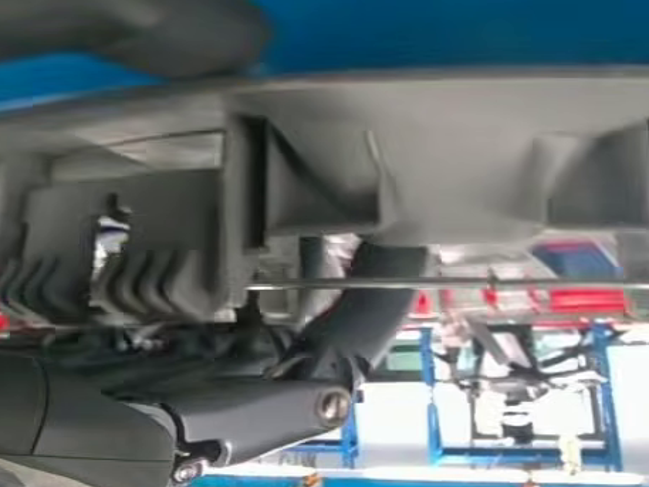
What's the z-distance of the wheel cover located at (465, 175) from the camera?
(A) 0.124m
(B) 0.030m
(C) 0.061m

(A)

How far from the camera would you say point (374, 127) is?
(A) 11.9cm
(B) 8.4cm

(A)

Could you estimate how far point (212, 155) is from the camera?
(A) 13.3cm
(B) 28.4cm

(A)

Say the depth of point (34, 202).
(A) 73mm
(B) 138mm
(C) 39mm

(B)

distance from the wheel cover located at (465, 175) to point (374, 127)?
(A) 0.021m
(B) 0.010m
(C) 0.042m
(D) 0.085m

(A)

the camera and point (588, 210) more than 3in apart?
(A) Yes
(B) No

(A)

